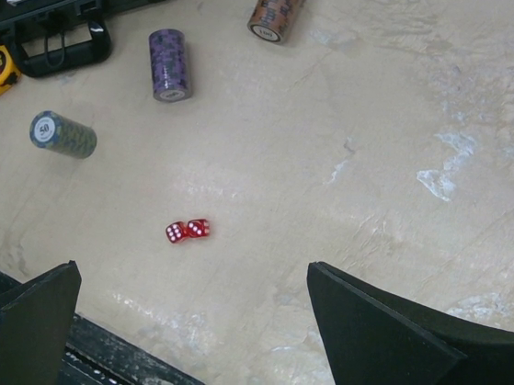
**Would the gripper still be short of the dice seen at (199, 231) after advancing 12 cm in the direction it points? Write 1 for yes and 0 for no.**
1

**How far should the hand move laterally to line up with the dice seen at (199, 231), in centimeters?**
0.4 cm right

